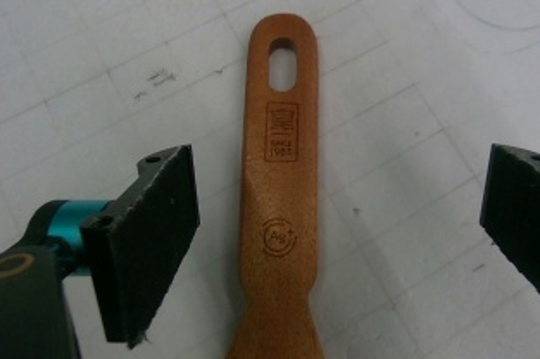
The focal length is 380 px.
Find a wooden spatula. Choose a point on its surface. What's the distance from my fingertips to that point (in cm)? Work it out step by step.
Where the fingertips would meet: pixel (329, 173), depth ≈ 11.2 cm
Wooden spatula: pixel (278, 230), depth ≈ 11.6 cm
Ahead = object depth − fingertip depth = 11.6 − 11.2 = 0.4 cm
Right of the fingertips ≈ -1.5 cm
Down from the fingertips ≈ 1.8 cm
Straight-line distance = √(ahead² + right² + down²) = √(0.4² + (-1.5)² + 1.8²) = 2.4 cm
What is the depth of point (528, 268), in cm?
7.7
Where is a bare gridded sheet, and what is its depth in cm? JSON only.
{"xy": [487, 49], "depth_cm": 14.1}
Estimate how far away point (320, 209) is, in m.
0.13
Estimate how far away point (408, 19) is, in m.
0.14
